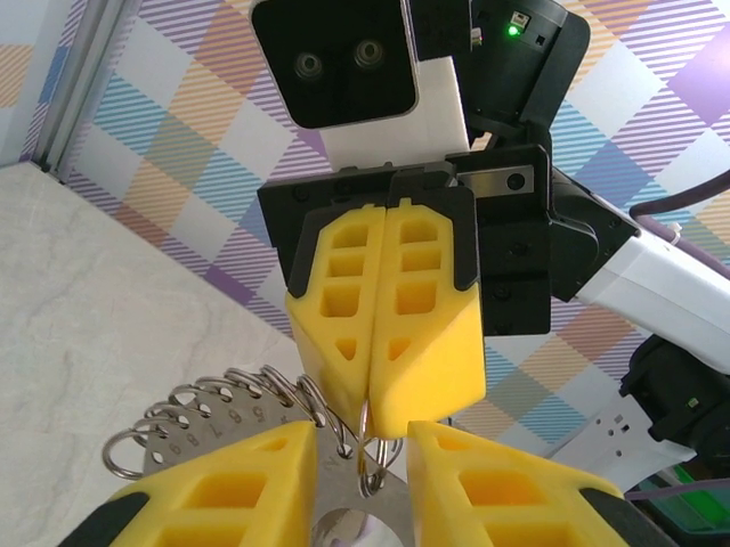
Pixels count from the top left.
Which would the camera see as farther away: point (431,250) or point (487,307)?
Point (487,307).
depth check: point (97,124) vs point (33,227), which is farther
Point (97,124).
What's farther from the viewpoint: point (681,401) or point (148,55)?
Point (148,55).
Is point (118,315) less than 41 cm out from the lens? Reply YES or NO.
NO.
Give an estimate of the distance between point (487,307) and point (681,401).
30.6 cm.
